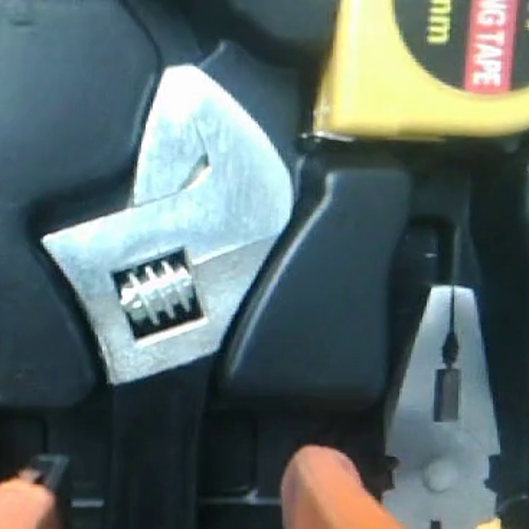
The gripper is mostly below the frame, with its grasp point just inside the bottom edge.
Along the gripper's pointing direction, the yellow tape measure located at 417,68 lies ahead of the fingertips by 3.9cm.
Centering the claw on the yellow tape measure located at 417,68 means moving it 4.4cm right and 6.9cm up.
